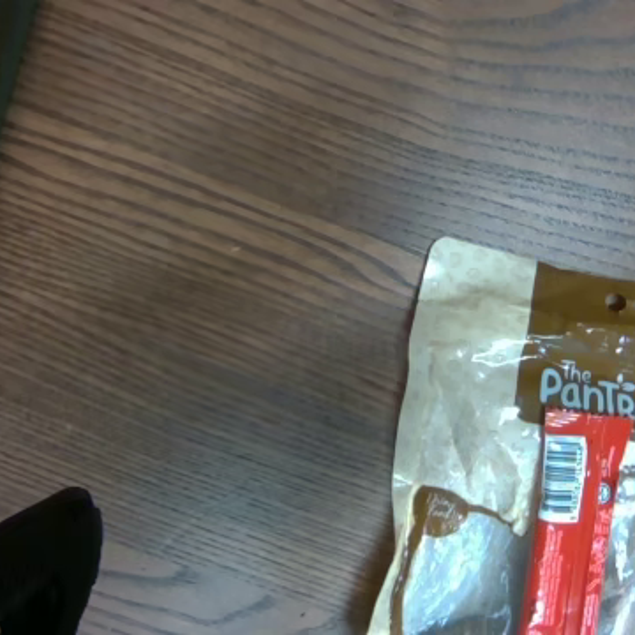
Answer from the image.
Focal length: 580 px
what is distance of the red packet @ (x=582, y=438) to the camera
0.213 m.
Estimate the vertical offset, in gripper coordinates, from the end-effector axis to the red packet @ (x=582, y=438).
Down by 0.062 m.
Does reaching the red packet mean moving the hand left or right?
Right.
